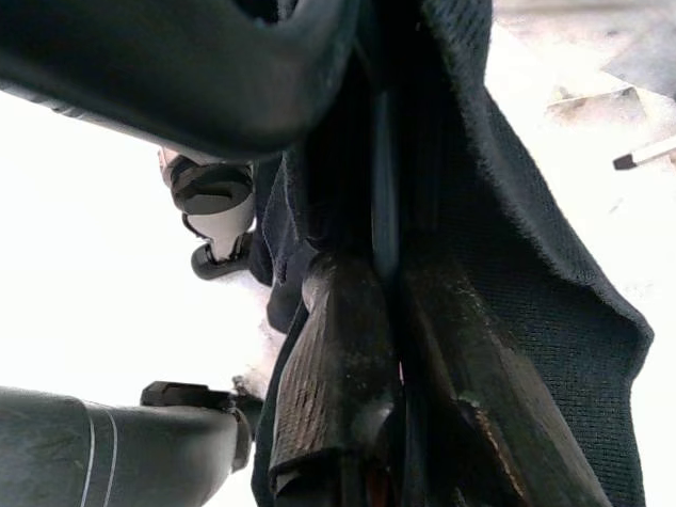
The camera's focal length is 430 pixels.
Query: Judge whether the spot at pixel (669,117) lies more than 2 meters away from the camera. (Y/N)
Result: N
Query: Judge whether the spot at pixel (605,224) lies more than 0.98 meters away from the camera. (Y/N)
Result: N
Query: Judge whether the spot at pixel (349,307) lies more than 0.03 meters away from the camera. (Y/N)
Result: Y
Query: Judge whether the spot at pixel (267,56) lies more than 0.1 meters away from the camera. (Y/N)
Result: N
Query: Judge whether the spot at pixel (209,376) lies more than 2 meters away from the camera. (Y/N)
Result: N
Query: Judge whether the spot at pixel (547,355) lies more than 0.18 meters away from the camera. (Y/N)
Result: N
